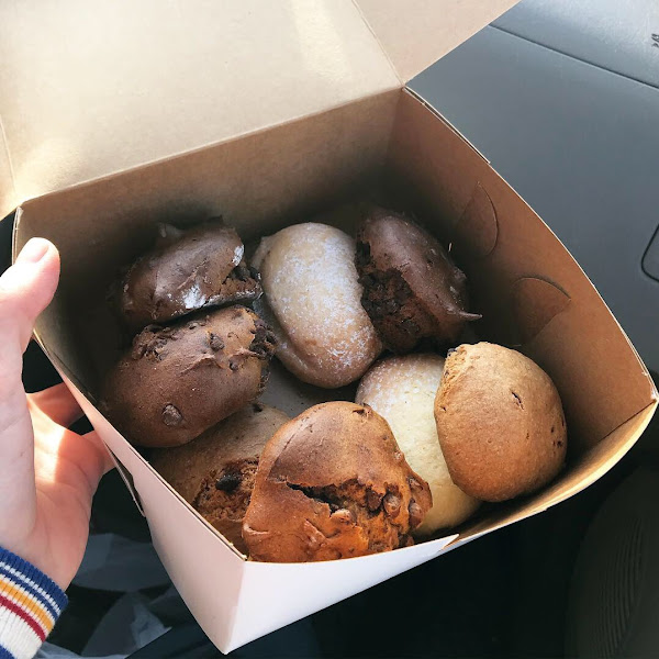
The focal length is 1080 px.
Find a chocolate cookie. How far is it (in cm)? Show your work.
Location: (333, 488)
Endpoints: (243, 525), (405, 461)
Size in the image = sqrt((405 - 243)^2 + (525 - 461)^2) = 174 px
Physical size ≈ 6.3 cm
Depth = focal length * physical size / size in the image = 1080 * 6.3 / 174 = 39.1 cm
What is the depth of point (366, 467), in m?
0.391
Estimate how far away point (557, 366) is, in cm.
45.3
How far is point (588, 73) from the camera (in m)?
0.498
